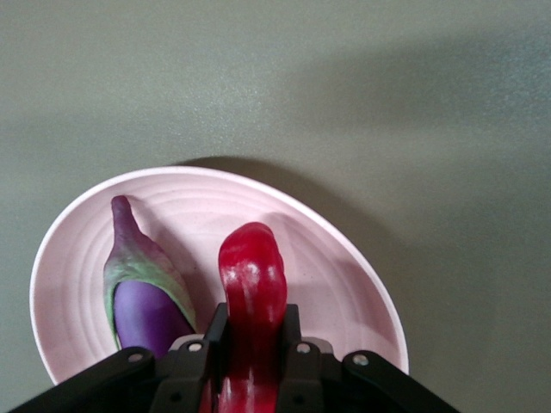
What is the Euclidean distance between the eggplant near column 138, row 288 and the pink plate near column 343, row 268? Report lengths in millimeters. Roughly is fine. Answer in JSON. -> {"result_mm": 93}
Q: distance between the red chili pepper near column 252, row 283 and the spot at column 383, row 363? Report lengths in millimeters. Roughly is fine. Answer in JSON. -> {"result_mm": 55}
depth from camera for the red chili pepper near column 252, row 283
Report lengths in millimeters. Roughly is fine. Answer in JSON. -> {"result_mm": 132}
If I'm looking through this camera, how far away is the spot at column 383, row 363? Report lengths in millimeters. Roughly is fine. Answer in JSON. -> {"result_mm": 109}
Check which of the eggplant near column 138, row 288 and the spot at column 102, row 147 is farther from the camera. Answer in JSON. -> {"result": "spot at column 102, row 147"}
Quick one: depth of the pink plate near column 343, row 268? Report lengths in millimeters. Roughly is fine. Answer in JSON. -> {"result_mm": 154}
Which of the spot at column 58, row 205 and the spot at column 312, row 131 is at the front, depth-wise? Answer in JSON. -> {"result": "spot at column 312, row 131"}
